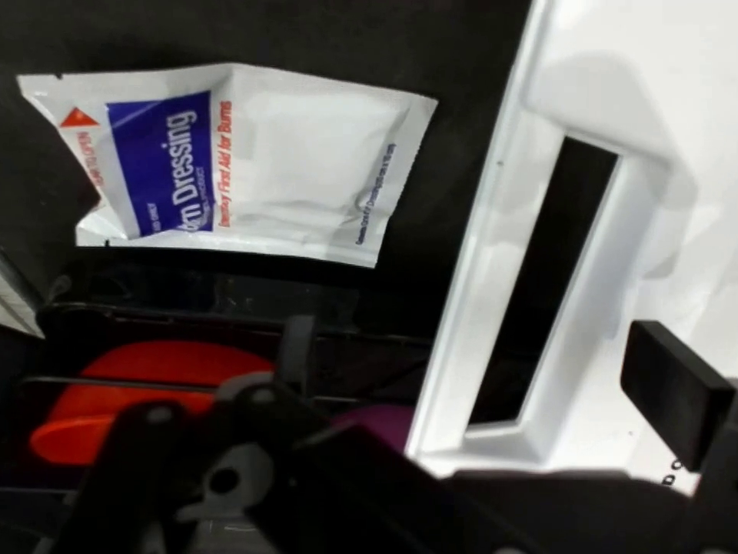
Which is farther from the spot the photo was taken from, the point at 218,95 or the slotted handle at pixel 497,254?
point at 218,95
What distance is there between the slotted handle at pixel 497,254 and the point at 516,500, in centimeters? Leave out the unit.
9.3
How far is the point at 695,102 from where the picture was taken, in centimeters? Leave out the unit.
14.0
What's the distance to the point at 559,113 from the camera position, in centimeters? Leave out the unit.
14.7
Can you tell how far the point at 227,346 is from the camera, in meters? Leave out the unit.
0.274
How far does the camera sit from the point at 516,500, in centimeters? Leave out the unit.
8.7
